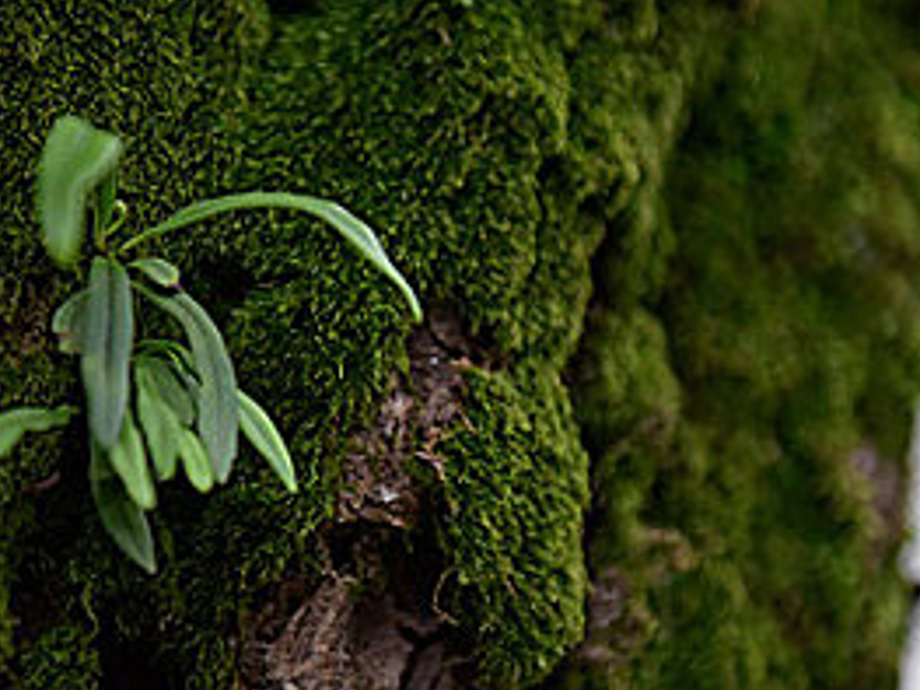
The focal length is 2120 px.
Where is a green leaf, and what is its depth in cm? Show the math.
Location: (302, 208)
Edge pixels: (134, 236), (414, 292)
Size in pixels = √((414 − 134)² + (292 − 236)²) = 286 px
Real size ≈ 4.3 cm
Distance from the camera = focal length × real size ÷ size in pixels = 2120 × 4.3 ÷ 286 = 31.9 cm
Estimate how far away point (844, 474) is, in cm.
43.2
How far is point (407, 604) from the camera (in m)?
0.355
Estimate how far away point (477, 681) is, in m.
0.356
